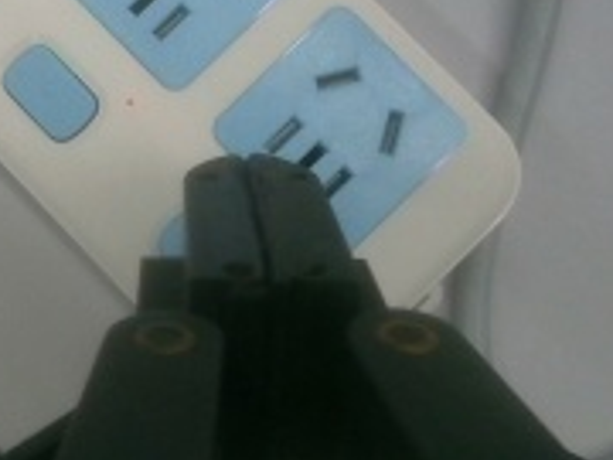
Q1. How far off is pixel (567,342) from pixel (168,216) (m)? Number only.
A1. 0.092

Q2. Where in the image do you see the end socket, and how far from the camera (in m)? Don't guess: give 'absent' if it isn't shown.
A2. (335,124), 0.136 metres

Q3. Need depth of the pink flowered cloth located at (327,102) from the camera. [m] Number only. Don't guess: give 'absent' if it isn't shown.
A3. absent

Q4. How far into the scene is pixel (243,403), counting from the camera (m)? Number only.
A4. 0.083

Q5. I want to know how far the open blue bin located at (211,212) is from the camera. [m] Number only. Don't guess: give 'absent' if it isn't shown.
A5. absent

